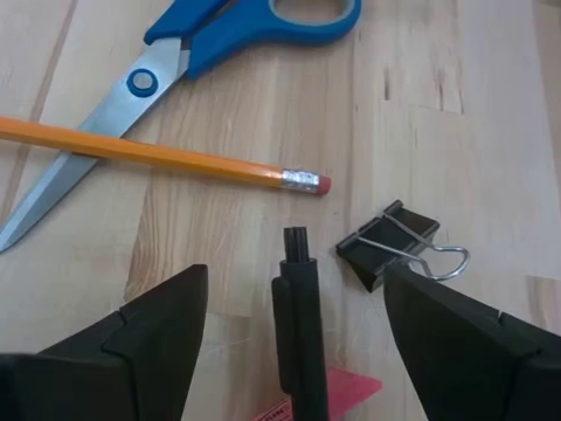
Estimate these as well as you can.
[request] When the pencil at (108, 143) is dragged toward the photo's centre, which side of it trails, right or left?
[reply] left
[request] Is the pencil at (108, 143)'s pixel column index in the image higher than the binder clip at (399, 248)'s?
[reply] no
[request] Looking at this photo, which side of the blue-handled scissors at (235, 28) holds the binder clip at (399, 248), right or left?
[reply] right
